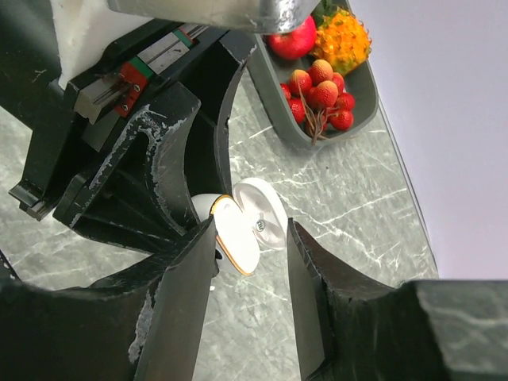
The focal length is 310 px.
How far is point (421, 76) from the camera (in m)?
0.654
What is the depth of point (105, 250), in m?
0.350
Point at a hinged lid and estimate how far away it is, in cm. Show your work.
Pixel: (255, 194)
Edges: (250, 221), (281, 203)
Apparent span = sqrt((281 - 250)^2 + (221 - 203)^2) = 36 px
True span ≈ 2.1 cm
Distance = focal length * true span / apparent span = 310 * 2.1 / 36 = 18.1 cm
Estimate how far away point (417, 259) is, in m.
0.746
